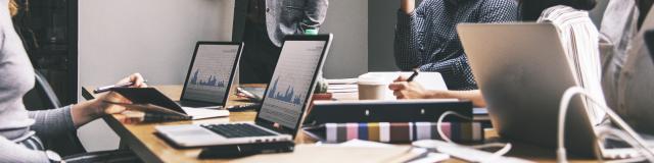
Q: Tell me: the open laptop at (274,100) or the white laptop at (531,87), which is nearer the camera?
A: The white laptop is the nearer one.
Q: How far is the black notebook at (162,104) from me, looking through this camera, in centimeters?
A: About 219.4 centimeters.
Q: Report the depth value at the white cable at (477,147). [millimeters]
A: Roughly 1802 millimeters from the viewpoint.
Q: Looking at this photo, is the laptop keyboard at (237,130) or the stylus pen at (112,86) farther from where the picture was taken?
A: The farther one is the stylus pen.
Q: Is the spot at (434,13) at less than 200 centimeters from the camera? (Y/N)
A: N
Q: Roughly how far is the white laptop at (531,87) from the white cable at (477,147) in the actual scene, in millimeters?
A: Approximately 159 millimeters.
